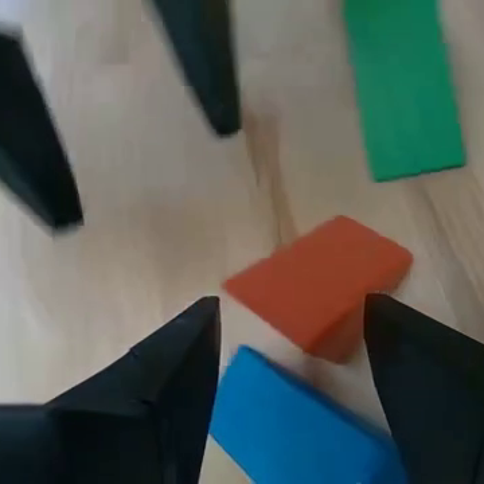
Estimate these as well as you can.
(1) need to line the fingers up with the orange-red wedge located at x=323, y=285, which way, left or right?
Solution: right
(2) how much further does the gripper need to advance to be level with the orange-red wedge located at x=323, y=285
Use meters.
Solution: 0.02
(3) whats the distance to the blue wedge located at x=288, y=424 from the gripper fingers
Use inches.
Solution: 1
